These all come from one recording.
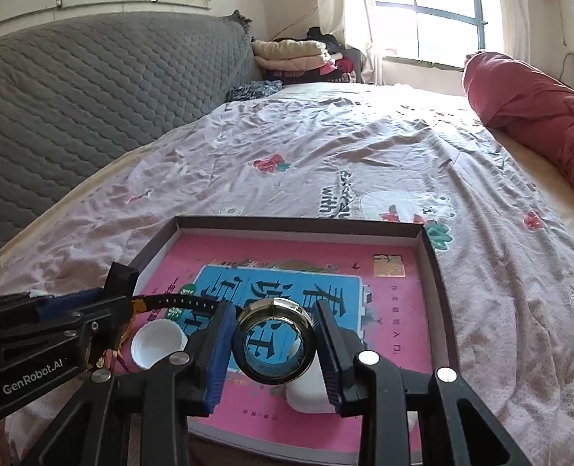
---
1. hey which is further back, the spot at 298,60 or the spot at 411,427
spot at 298,60
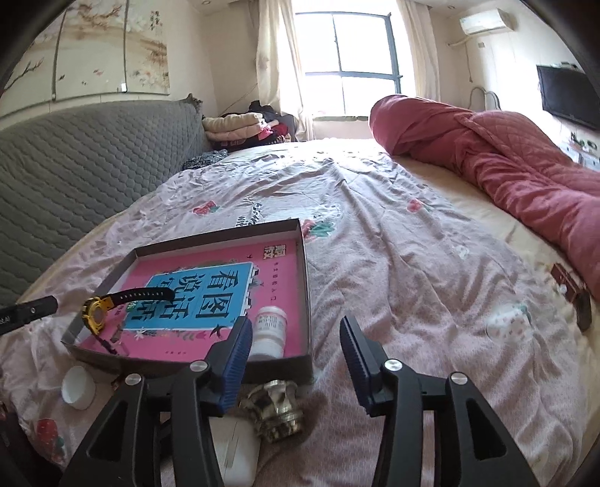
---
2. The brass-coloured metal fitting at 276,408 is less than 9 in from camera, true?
Yes
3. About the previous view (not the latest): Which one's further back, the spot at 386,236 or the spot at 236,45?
spot at 236,45
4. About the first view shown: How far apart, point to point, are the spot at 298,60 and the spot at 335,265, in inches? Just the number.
68.2
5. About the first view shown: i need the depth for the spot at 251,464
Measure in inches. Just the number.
4.8
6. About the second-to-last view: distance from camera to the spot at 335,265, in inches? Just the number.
10.4
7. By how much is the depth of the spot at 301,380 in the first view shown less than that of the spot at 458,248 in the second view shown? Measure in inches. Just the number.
4.4
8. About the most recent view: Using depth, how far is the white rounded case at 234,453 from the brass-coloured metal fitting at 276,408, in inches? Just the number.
1.7
